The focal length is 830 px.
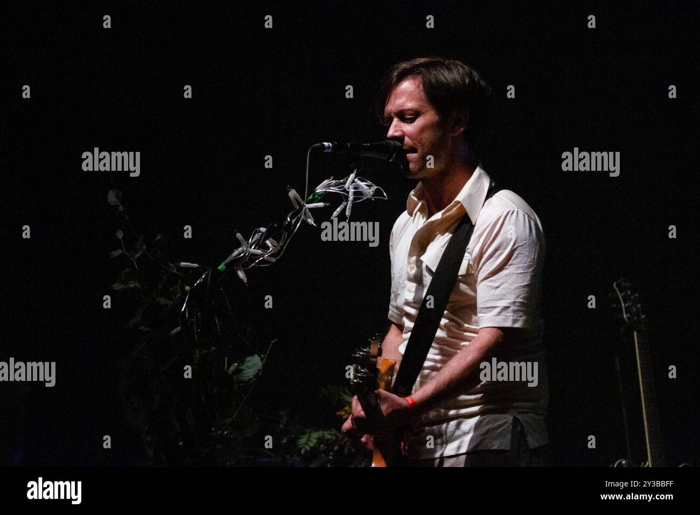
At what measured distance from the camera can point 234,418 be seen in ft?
10.3

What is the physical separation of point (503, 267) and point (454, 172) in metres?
0.45

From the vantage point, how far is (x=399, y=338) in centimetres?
311

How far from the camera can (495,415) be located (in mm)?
2824

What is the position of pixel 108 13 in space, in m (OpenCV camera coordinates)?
(-0.98, -0.99, 3.38)

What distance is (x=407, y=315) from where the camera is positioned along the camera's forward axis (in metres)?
2.99

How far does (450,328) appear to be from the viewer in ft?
9.41

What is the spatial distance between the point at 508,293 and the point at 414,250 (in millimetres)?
439

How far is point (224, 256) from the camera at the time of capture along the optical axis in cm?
328

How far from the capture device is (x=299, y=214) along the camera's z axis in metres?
3.16

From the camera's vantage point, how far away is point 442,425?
9.55 feet

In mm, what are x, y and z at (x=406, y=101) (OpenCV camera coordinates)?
(207, -575, 3051)

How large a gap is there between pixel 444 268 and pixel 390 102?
2.26 feet

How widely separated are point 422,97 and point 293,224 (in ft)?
2.25

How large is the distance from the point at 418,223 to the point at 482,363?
2.03 feet

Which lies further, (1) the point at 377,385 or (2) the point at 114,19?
(2) the point at 114,19

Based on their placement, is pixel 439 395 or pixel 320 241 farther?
pixel 320 241

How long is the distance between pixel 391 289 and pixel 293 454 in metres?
0.74

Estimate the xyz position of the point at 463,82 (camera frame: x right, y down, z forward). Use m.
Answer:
(0.42, -0.65, 3.07)

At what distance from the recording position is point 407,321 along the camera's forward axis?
2.98 meters
